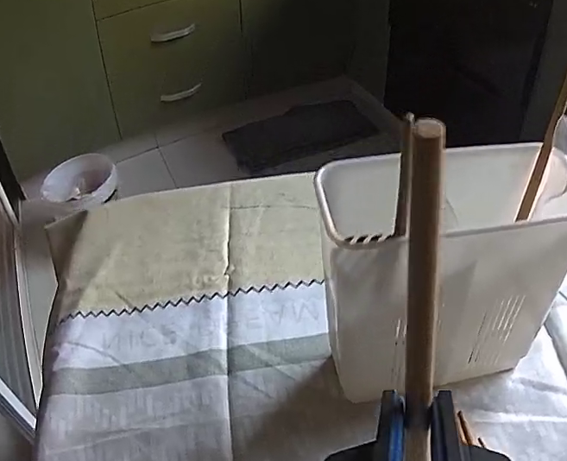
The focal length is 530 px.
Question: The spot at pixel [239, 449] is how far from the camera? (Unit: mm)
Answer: 330 mm.

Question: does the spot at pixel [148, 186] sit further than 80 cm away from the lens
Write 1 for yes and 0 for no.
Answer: 1

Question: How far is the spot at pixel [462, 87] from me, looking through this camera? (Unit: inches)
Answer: 54.6 in.

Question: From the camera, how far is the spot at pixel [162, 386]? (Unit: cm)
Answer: 37.2 cm.

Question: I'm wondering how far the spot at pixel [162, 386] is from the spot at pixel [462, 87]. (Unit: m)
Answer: 1.273 m.

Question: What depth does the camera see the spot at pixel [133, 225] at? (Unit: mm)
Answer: 503 mm.

